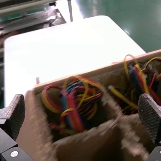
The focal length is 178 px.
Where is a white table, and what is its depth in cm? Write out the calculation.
Pixel: (58, 47)
Endpoints: (3, 73), (121, 28)
Span in the image = √((121 - 3)² + (73 - 28)²) = 126 px
Physical span ≈ 58.1 cm
Distance from the camera = focal length × physical span / span in the image = 178 × 58.1 / 126 = 82.1 cm
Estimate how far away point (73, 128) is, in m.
0.23
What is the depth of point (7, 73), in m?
0.75
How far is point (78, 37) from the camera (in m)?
0.85
